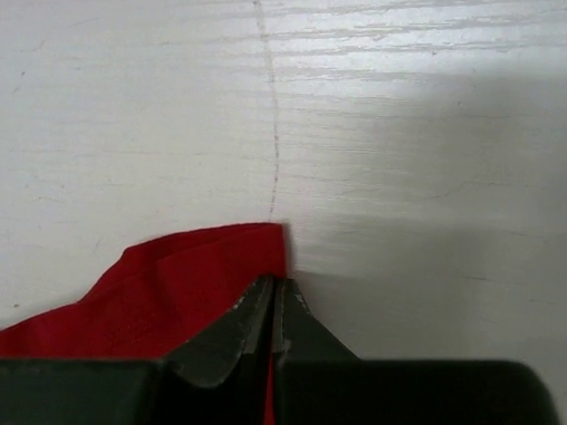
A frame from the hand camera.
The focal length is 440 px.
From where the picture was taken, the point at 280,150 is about 13.9 cm away.
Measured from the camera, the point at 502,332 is 12.7 cm away.
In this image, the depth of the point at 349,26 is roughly 12.4 cm.
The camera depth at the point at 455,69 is 11.7 cm.
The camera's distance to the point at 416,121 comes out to 12.3 cm.
